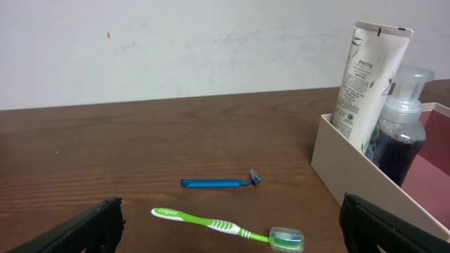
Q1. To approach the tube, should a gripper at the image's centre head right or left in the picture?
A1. Right.

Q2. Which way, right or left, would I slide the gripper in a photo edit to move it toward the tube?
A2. Right.

